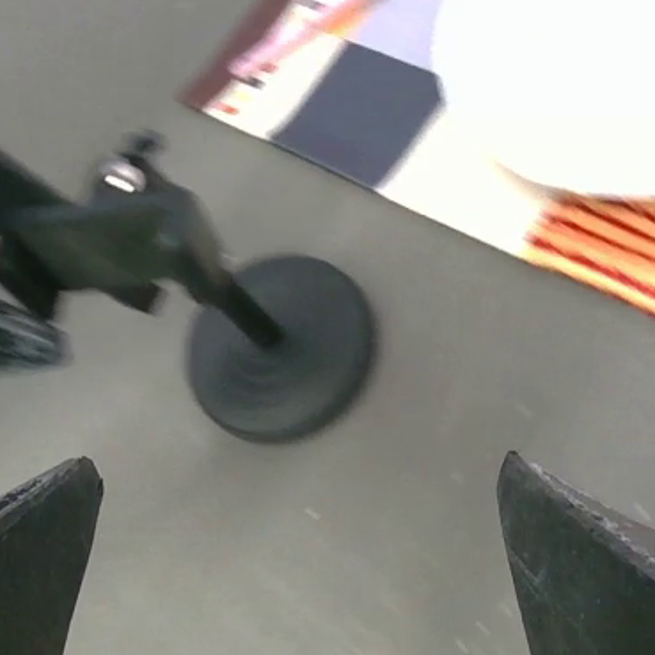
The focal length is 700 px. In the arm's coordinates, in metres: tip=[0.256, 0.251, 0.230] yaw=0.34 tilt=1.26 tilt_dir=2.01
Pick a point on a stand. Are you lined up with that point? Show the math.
Stand: pixel (283, 350)
Going straight down, the gripper lands at: (430, 573)
Offset right in the image ≈ -0.074 m
Offset up in the image ≈ 0.121 m
Image right, in the arm's axes = (cos(yaw), sin(yaw)) = (cos(0.34), sin(0.34)) = (0.943, 0.333)
Image up, in the arm's axes = (-sin(yaw), cos(yaw)) = (-0.333, 0.943)
Move = offset right × image right + offset up × image up = -0.074 × (0.943, 0.333) + 0.121 × (-0.333, 0.943) = (-0.110, 0.089) m
Goal = tip + move = (0.256, 0.251) + (-0.110, 0.089) = (0.146, 0.340) m
Distance to move = √((-0.110)² + 0.089²) = 0.141 m
Lined up (within 0.02 m)? 0.141 ≥ 0.02, so no
